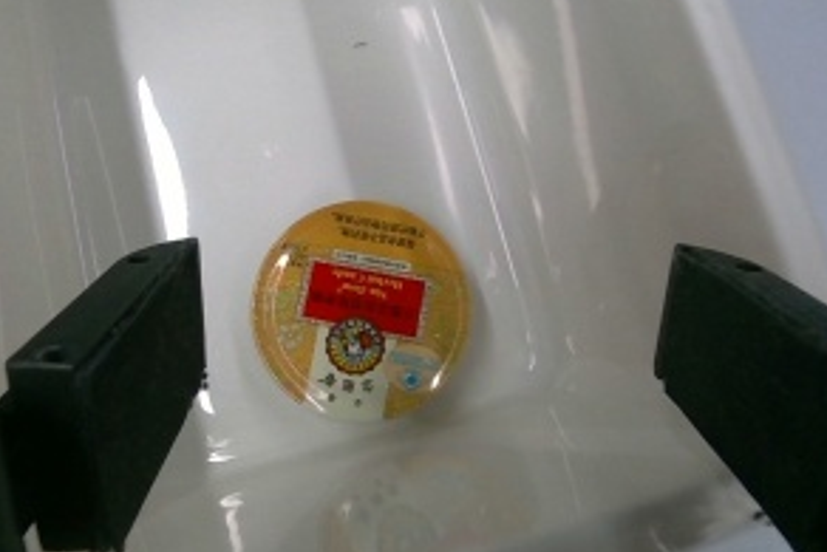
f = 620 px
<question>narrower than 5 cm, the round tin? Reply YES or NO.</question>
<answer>NO</answer>
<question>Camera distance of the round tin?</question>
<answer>21 cm</answer>
